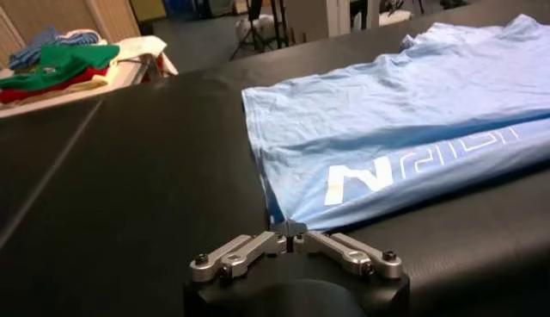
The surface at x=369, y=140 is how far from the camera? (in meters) 0.306
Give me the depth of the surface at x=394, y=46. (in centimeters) 54.7
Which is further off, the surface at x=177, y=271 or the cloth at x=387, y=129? cloth at x=387, y=129
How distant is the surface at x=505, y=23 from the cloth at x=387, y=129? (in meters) 0.472
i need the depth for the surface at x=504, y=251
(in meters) 0.198
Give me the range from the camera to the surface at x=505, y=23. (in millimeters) 549
